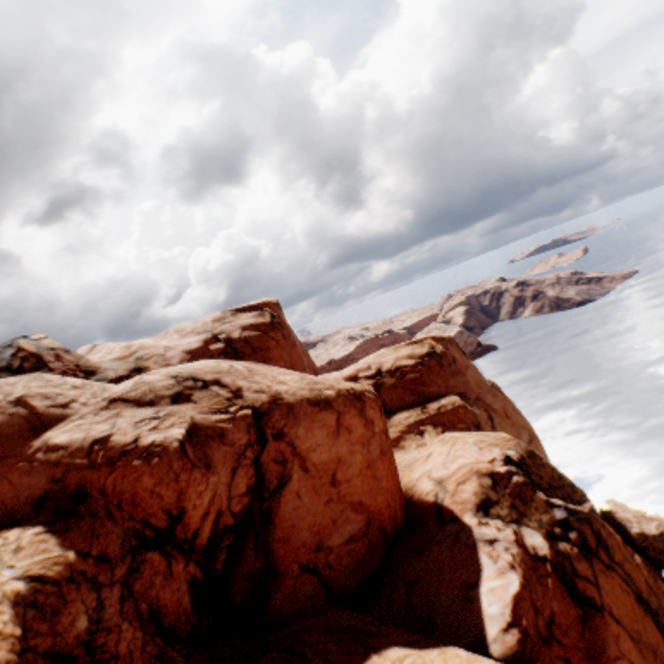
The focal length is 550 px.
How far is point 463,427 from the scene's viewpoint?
1741 inches

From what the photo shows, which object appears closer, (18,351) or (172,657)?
(172,657)

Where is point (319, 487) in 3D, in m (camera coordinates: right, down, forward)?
(-0.67, 7.26, 26.74)

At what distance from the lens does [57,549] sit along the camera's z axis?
1914 cm

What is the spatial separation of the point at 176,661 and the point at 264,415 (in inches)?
399

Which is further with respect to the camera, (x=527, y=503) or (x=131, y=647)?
(x=527, y=503)

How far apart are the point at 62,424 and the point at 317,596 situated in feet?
44.4

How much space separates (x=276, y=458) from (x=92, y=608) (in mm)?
9661

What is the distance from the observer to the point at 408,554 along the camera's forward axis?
90.7ft

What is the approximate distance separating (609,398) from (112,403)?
222ft

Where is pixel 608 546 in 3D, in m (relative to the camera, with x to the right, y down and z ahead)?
(13.32, 10.28, 28.26)

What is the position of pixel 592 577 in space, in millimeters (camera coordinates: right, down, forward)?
(11263, 10553, 25441)

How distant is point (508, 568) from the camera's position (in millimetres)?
23452

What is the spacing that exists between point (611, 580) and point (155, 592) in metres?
20.0

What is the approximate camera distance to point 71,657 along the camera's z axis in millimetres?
17152

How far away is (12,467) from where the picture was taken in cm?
2139

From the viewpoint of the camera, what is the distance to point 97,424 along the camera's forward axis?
2342 centimetres

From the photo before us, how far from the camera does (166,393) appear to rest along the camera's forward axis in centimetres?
2576

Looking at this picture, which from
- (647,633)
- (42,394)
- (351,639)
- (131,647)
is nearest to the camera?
(131,647)

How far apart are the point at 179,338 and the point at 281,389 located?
9913 millimetres

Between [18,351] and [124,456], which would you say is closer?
[124,456]

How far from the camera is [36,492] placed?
68.6ft

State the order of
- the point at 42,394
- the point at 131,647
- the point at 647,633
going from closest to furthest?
the point at 131,647 → the point at 42,394 → the point at 647,633
